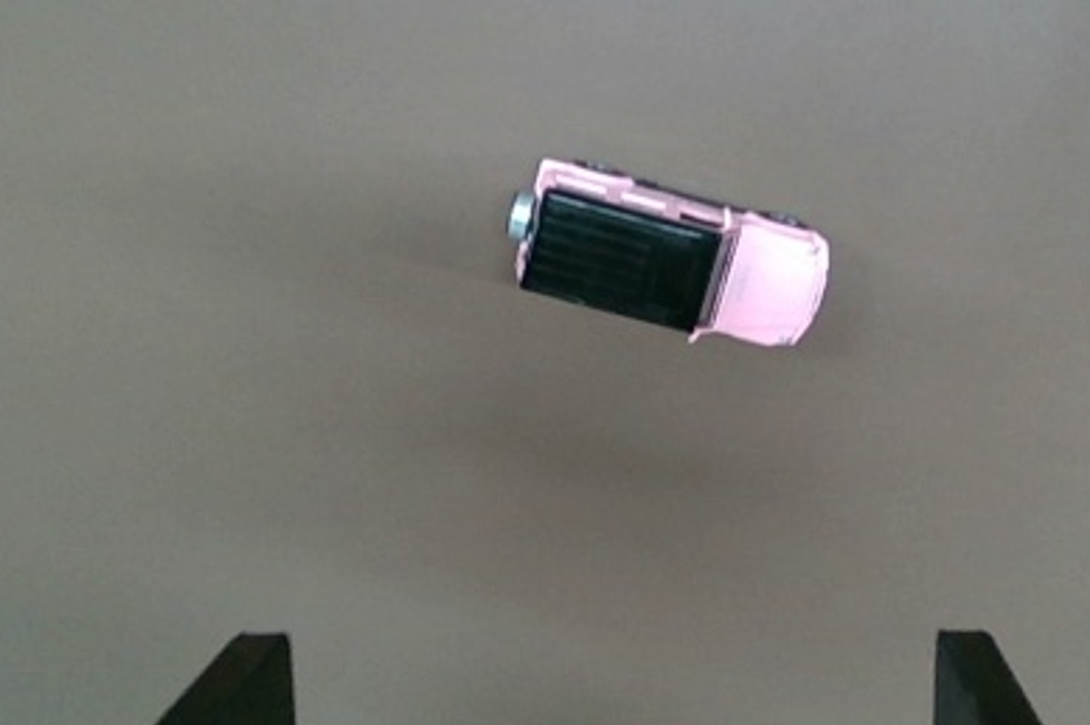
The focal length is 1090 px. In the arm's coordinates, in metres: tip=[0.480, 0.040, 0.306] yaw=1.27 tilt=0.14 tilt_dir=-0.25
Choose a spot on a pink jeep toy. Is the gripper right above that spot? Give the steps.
Pink jeep toy: pixel (611, 240)
Going straight down, the gripper lands at: (653, 239)
Error right in the picture ≈ -0.016 m
Error up in the picture ≈ 0.000 m
Picture right, in the arm's axes = (cos(yaw), sin(yaw)) = (cos(1.27), sin(1.27)) = (0.296, 0.955)
Picture up, in the arm's axes = (-sin(yaw), cos(yaw)) = (-0.955, 0.296)
Move = error right · picture right + error up · picture up = -0.016 · (0.296, 0.955) + 0.000 · (-0.955, 0.296) = (-0.005, -0.015) m
Goal = tip + move = (0.480, 0.040) + (-0.005, -0.015) = (0.475, 0.025) m
Length of the move = √((-0.005)² + (-0.015)²) = 0.016 m
Lined up (within 0.02 m)? 0.016 < 0.02, so yes
